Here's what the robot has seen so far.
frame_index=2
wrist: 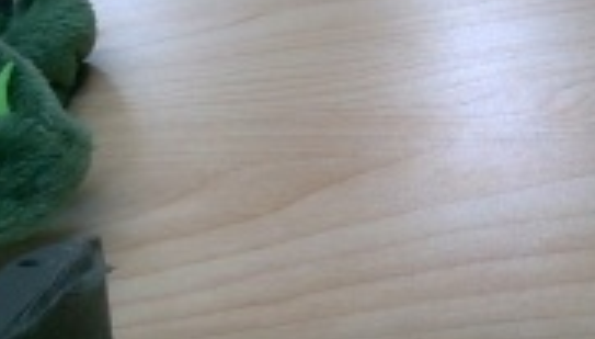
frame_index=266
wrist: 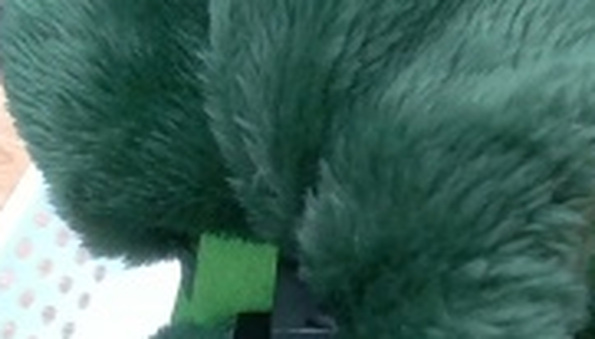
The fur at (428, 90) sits 7.4 centimeters from the camera.
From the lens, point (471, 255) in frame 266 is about 7.1 centimeters away.
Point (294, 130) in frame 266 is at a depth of 7.9 centimeters.
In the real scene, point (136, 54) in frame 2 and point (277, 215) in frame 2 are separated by 11.8 centimeters, point to point.
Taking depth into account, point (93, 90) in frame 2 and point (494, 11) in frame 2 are 14.4 centimeters apart.
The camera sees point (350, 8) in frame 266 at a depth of 7.6 centimeters.
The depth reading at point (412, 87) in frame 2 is 22.5 centimeters.
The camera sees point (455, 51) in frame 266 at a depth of 7.4 centimeters.
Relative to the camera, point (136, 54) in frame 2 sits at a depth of 27.8 centimeters.
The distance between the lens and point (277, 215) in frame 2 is 18.8 centimeters.
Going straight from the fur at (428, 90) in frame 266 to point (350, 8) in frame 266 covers 1.2 centimeters.
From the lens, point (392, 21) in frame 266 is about 7.5 centimeters away.
